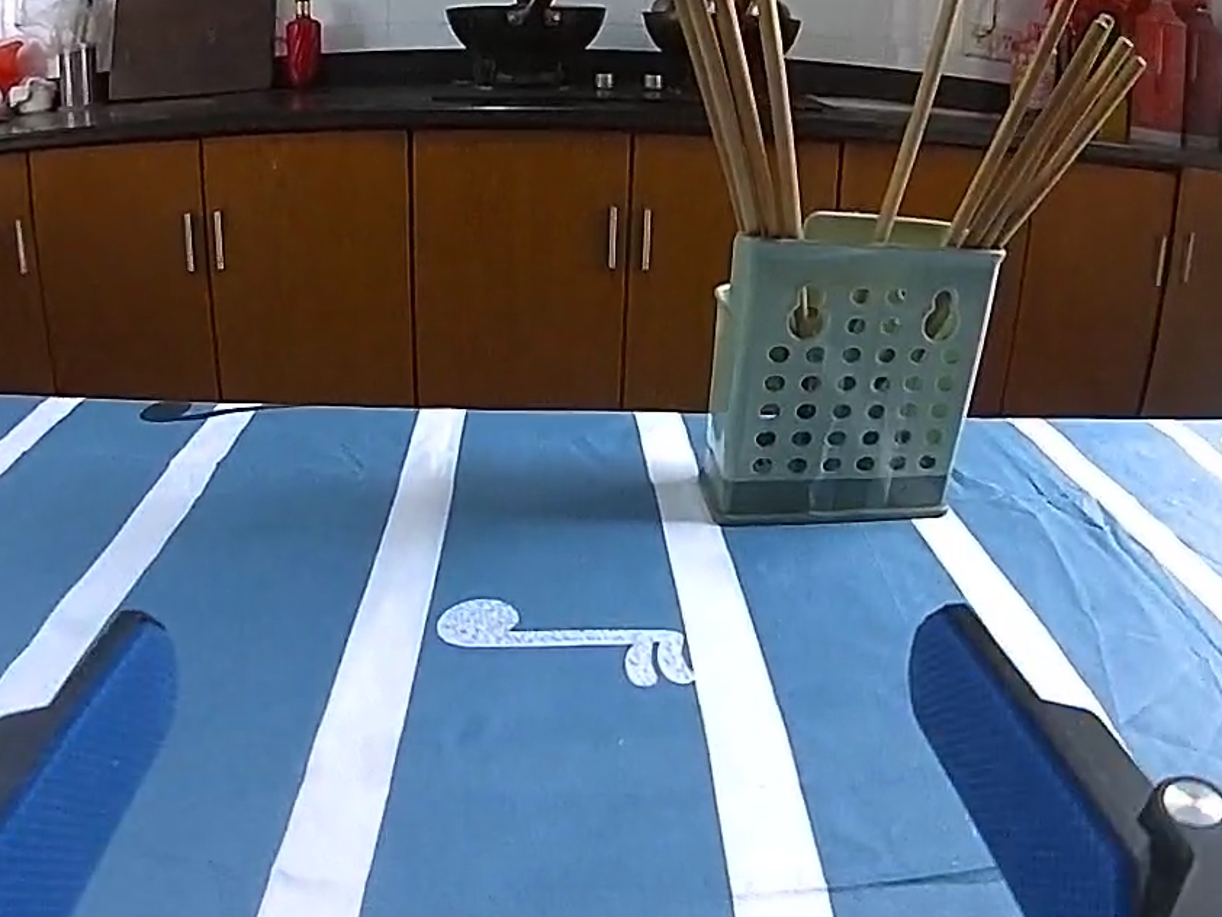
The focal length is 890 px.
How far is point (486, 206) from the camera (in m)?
1.564
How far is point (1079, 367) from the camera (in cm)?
168.0
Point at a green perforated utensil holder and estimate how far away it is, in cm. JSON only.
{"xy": [843, 347], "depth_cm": 40.7}
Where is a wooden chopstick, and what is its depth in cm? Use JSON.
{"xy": [780, 105], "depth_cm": 33.8}
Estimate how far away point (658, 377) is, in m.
1.683
